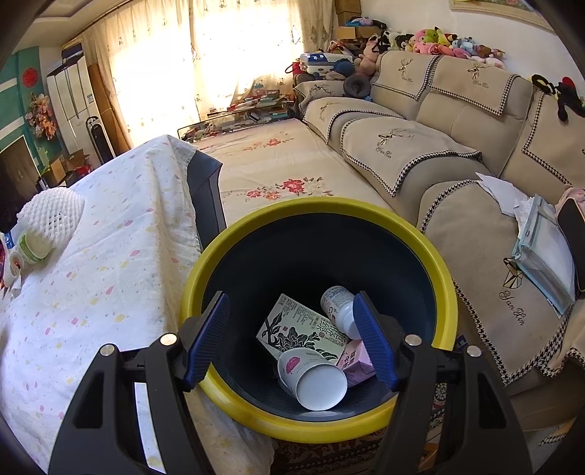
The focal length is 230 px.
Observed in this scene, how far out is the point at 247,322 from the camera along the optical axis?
0.261 m

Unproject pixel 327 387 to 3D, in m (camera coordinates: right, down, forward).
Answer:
(0.037, 0.146, 0.185)

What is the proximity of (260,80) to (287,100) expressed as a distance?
454 millimetres

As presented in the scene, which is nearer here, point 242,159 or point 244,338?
point 244,338

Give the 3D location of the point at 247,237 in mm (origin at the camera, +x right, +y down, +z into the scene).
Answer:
(-46, -2, 239)

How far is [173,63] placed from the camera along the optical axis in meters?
1.681

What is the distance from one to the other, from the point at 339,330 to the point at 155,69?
2.922 m

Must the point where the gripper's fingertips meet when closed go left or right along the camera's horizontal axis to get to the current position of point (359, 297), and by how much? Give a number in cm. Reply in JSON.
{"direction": "right", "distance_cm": 3.5}

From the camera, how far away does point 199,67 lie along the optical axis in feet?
6.005

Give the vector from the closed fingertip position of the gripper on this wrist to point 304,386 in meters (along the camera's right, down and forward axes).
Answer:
(0.013, 0.109, 0.059)

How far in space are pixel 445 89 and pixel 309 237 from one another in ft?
4.684

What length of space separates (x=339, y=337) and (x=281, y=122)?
7.349 feet

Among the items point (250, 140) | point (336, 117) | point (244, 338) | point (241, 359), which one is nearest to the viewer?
point (241, 359)

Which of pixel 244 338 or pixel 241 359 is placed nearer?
pixel 241 359

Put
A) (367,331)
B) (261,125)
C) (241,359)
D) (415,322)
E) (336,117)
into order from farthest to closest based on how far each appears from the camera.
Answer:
(261,125), (336,117), (241,359), (415,322), (367,331)

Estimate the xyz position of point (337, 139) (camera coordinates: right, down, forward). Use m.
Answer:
(0.290, -0.617, 1.281)

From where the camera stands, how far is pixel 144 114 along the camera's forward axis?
1952 millimetres

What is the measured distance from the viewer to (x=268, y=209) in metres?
0.246

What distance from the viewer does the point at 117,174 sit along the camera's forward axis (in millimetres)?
278

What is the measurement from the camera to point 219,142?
188.9cm

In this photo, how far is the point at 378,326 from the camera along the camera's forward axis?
0.087 metres

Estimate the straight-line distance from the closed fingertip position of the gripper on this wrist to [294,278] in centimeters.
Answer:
16.2

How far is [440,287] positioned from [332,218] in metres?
0.138

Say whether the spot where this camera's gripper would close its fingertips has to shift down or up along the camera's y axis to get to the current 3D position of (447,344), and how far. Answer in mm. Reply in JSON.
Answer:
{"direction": "down", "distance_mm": 39}

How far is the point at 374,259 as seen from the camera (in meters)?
0.243

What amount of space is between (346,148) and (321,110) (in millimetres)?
504
